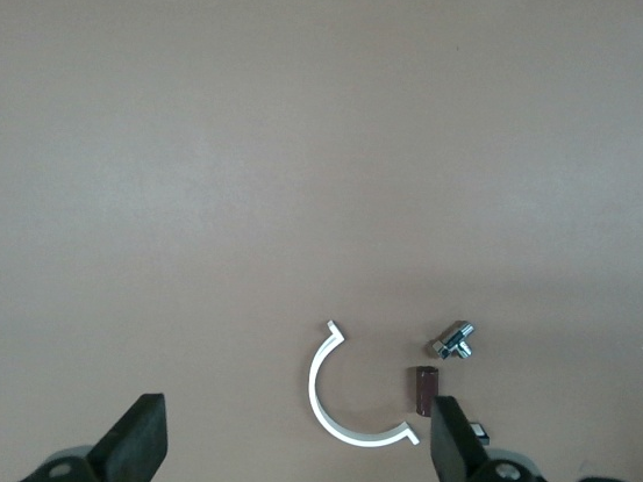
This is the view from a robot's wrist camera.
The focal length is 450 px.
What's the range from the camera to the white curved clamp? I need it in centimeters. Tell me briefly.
The depth is 59.1cm.
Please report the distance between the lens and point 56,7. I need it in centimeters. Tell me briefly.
Point 56,7 sits about 59.6cm away.
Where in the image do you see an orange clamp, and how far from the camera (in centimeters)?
I don't see an orange clamp.
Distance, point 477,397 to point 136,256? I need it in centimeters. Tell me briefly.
I'd say 50.3cm.
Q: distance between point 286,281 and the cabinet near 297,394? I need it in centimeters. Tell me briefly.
I can't answer that: there isn't a cabinet in the photo.
